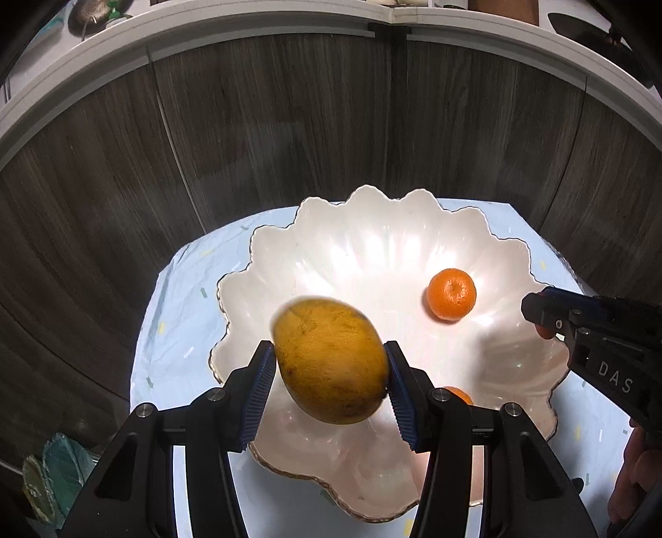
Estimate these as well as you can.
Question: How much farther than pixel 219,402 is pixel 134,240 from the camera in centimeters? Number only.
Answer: 22.0

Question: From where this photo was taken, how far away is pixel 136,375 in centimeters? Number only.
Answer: 18.7

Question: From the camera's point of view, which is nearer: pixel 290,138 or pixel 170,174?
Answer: pixel 170,174

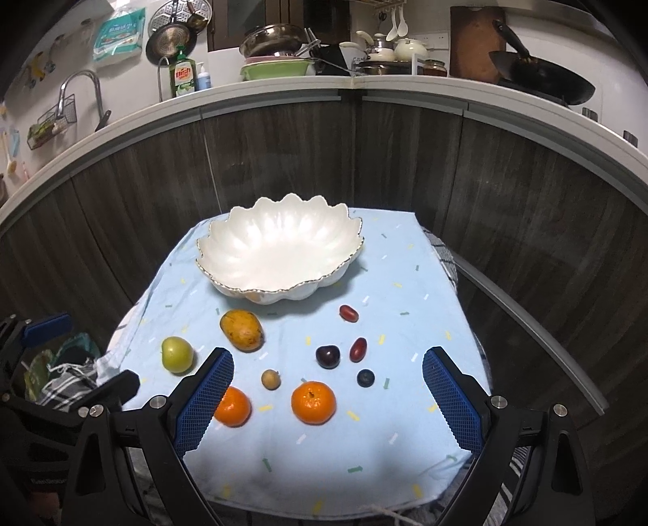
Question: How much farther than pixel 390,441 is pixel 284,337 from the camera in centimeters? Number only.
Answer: 11.2

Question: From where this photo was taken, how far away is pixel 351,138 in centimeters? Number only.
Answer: 68.9

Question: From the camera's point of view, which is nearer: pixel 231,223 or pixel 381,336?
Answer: pixel 381,336

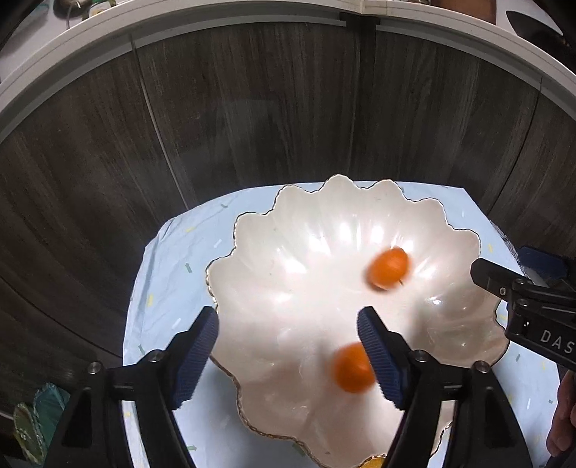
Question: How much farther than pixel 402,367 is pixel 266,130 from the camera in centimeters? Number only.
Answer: 33.6

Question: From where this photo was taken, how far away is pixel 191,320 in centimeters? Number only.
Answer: 22.0

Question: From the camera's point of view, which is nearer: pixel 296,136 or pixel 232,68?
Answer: pixel 232,68

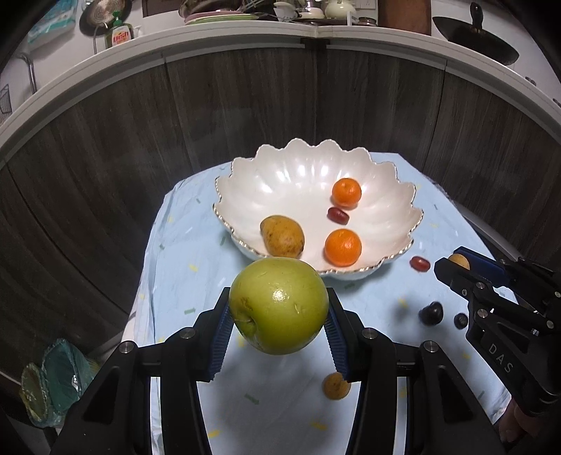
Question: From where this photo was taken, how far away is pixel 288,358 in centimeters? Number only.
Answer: 19.1

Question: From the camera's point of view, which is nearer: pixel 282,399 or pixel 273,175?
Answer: pixel 282,399

